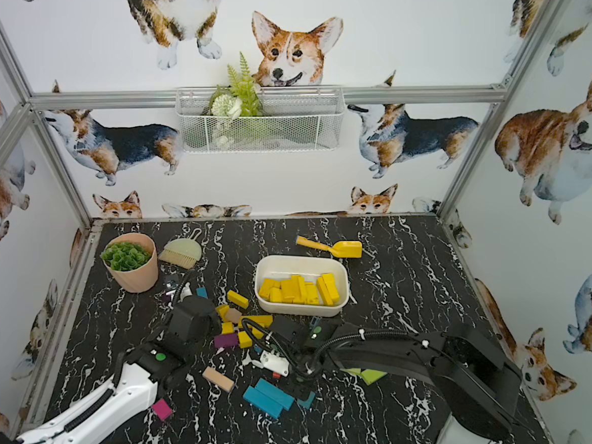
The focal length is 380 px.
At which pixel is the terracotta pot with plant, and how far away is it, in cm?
(132, 259), 97.5 cm
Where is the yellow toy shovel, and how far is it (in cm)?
(342, 249), 115.2 cm
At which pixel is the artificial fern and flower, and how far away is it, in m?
(240, 98), 0.835 m
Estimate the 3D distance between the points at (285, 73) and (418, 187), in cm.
58.0
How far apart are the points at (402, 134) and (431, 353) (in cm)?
75.4
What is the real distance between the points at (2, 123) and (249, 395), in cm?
83.8
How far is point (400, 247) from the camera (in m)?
1.169
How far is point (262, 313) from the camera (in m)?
1.010
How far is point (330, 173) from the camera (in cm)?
115.9
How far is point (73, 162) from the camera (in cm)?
109.8
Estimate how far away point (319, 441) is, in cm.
81.0
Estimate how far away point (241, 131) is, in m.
0.889
